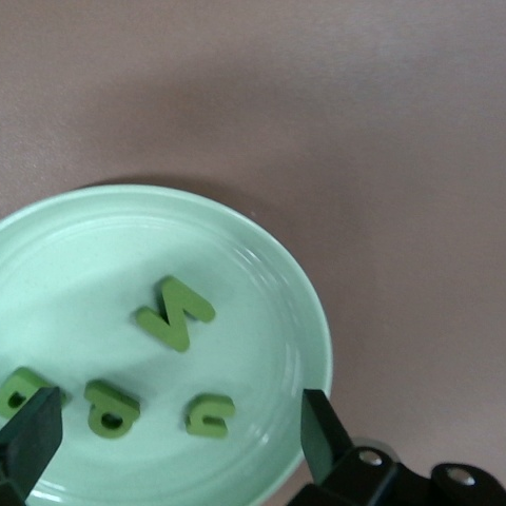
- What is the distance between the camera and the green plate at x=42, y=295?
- about 0.202 m
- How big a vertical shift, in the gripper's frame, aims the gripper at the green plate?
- 0.040 m up
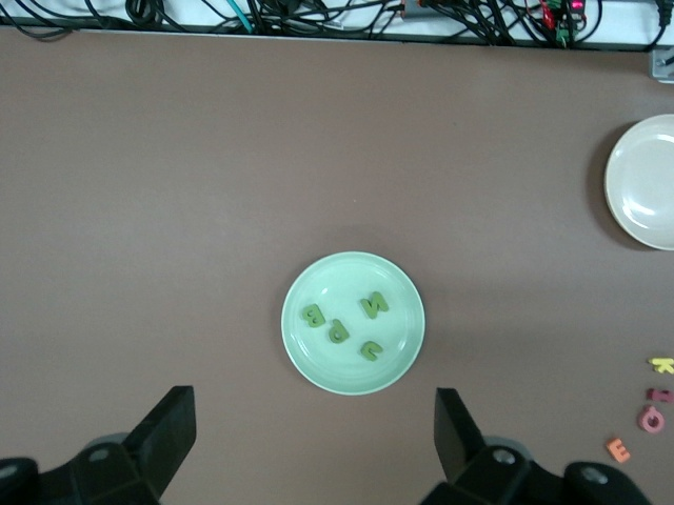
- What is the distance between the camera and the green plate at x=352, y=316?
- about 0.591 m
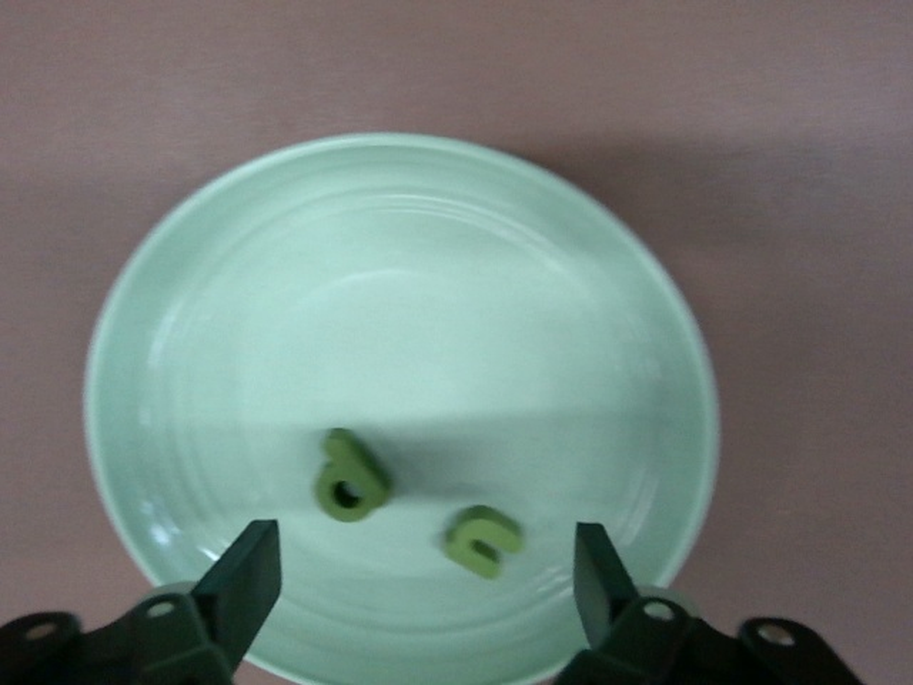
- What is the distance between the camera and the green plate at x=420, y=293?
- about 0.184 m
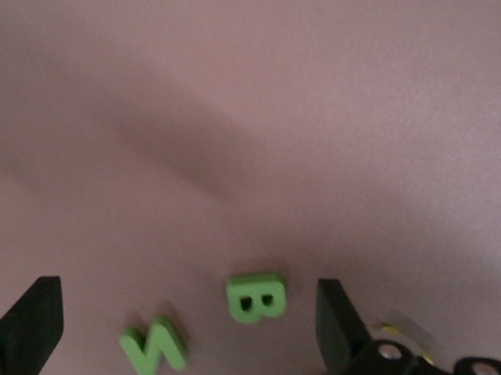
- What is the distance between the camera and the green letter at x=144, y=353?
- about 0.248 m
